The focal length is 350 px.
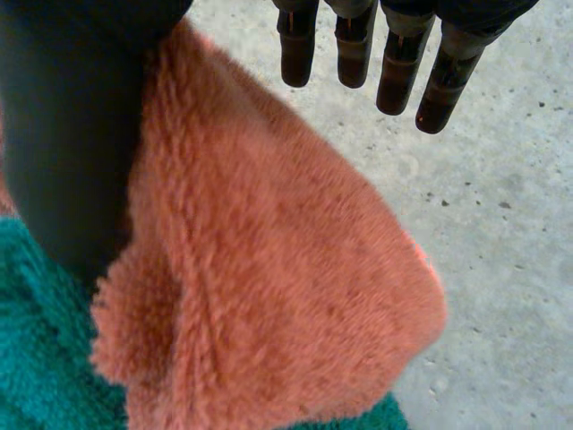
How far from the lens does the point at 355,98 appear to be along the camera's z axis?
540 millimetres

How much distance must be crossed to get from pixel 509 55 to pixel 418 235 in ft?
0.919

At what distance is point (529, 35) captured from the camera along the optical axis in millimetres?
480

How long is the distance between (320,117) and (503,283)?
34.4 centimetres

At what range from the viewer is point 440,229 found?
0.482 metres

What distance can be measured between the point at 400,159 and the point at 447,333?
24.7 centimetres

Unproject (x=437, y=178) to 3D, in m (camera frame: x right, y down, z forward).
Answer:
(0.215, -0.047, 0.492)

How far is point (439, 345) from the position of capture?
1.525ft

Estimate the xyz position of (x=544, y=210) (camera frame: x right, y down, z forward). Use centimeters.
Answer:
(33.6, -0.1, 44.9)

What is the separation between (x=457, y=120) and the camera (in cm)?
49.3

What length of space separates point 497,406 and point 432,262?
19.0 cm

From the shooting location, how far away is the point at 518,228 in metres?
0.455

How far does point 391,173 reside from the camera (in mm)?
511

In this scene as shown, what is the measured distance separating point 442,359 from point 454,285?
0.099 meters

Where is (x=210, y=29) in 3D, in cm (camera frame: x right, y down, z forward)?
(-13.1, -33.0, 63.3)

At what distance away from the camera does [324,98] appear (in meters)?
0.554

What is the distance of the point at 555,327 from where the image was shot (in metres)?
0.431

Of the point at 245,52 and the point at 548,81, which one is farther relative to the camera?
the point at 245,52

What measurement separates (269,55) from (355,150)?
223mm

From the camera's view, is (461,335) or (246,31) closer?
(461,335)
